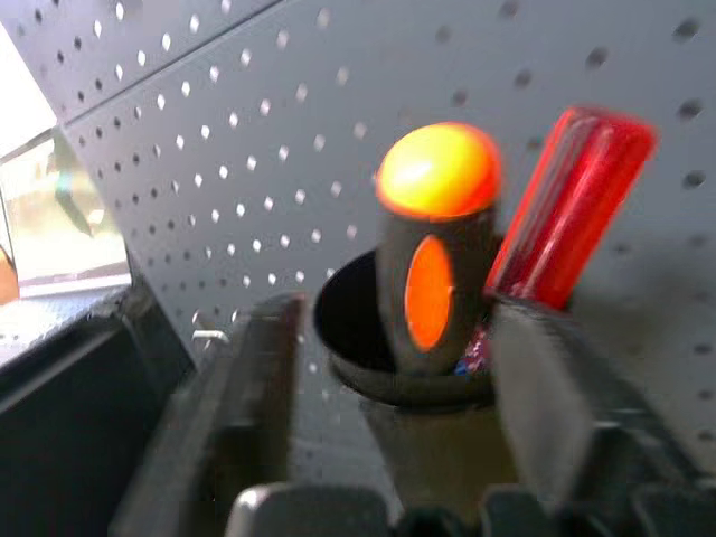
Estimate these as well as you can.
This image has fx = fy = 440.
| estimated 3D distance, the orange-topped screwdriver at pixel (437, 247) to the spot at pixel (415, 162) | 2 centimetres |
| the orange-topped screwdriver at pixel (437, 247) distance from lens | 9 centimetres |
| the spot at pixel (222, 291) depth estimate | 32 centimetres |
